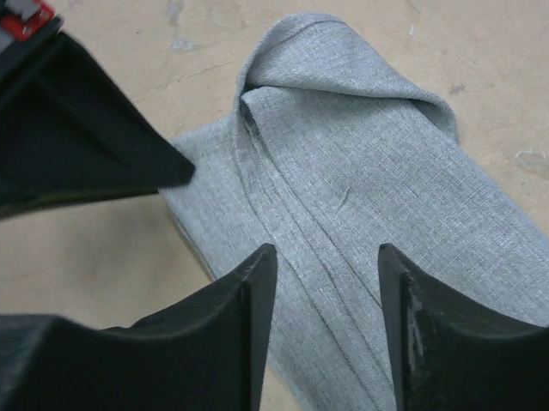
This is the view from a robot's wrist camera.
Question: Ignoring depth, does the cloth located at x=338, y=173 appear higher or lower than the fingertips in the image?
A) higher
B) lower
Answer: A

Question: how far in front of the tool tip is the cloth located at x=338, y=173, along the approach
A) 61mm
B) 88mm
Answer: A

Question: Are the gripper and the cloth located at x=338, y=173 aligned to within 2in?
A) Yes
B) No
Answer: A

